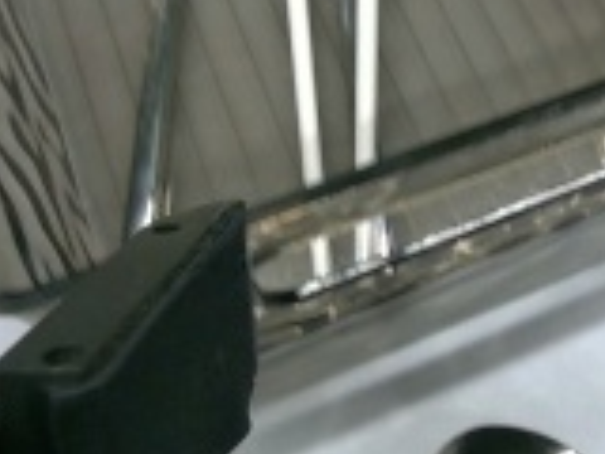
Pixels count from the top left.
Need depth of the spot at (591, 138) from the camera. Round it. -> 6 inches
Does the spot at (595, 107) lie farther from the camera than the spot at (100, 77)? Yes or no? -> no
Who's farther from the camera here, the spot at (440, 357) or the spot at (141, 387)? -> the spot at (440, 357)
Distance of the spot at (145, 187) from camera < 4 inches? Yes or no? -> no
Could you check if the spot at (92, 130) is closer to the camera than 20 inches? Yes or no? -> yes
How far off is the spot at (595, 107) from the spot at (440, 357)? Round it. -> 3 inches
